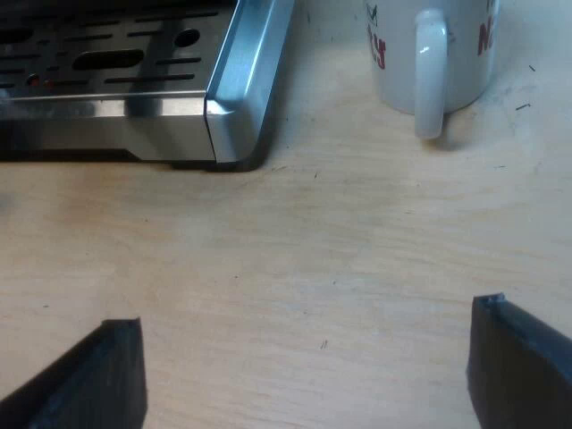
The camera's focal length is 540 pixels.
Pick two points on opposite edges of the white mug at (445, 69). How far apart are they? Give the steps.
Actual size ≈ 7.5 cm
Edge pixels: (374, 69), (492, 69)
Size in the image = 492 - 374 = 118 px
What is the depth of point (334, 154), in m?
0.370
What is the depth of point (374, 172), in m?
0.355
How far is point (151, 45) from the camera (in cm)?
38.5
